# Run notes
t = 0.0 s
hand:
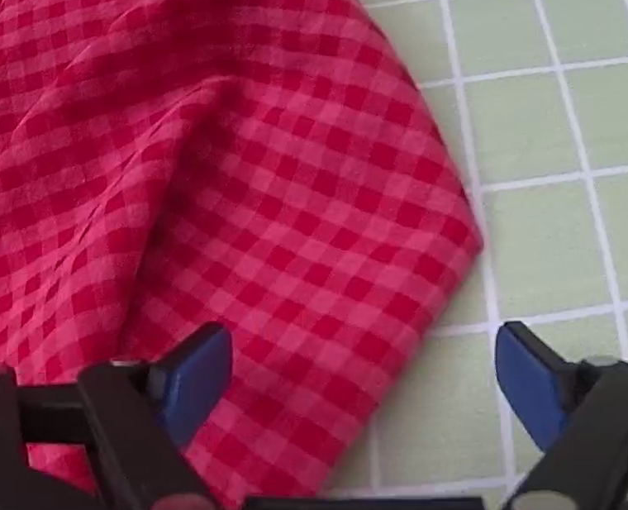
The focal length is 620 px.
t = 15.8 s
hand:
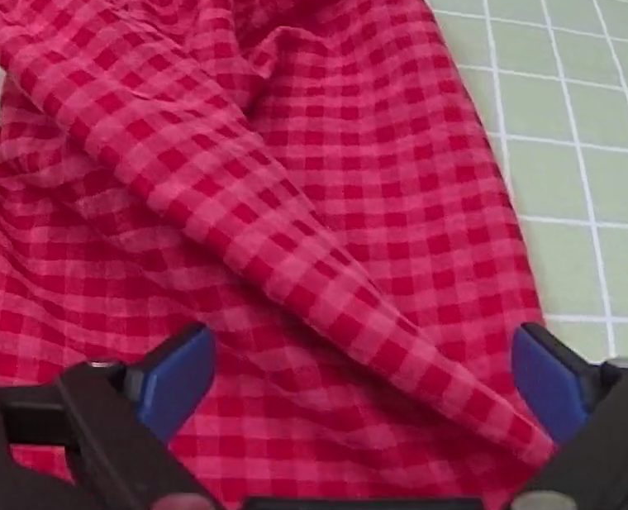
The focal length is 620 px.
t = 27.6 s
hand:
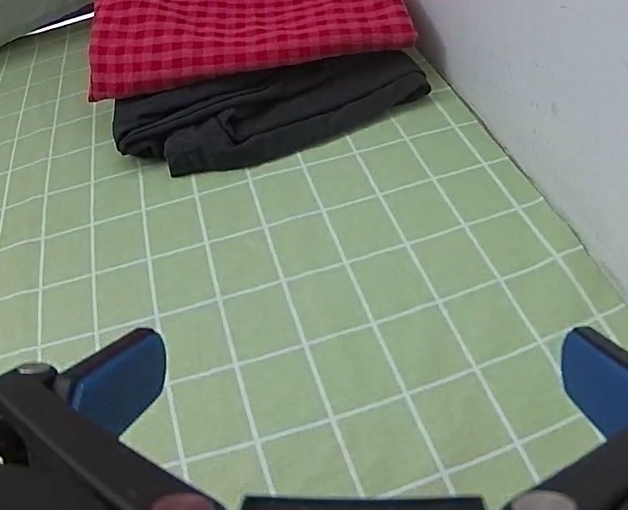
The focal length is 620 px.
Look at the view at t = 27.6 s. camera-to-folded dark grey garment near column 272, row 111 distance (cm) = 44.7
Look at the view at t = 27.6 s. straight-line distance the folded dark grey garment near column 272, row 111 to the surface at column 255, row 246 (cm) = 11.9
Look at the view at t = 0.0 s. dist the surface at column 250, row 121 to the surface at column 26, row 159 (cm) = 8.8
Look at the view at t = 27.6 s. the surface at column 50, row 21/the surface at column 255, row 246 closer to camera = surface at column 255, row 246
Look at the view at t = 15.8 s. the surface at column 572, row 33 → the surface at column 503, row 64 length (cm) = 5.9
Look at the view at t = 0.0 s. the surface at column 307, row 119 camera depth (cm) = 19.9
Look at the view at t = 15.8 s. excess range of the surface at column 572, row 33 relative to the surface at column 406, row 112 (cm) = 5.6
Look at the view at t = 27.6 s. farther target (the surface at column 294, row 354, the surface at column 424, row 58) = surface at column 424, row 58
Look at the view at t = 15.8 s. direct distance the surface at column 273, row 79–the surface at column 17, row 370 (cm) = 16.9
